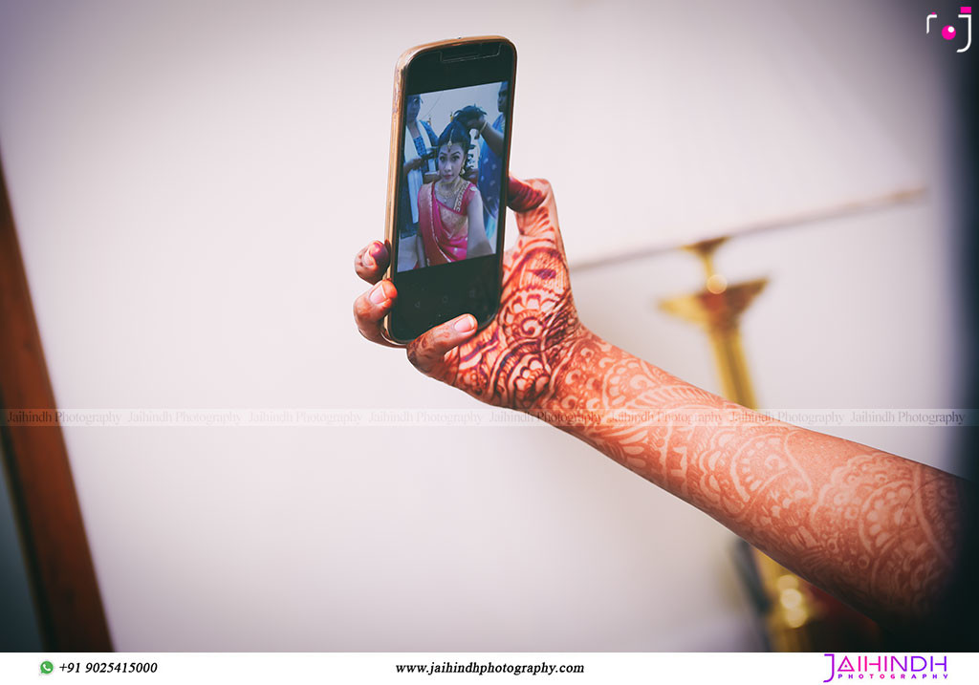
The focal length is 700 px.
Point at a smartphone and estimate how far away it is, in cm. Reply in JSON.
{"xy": [449, 183], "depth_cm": 32.2}
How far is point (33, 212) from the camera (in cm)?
38.0
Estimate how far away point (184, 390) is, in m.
0.38
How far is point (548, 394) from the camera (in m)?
0.35
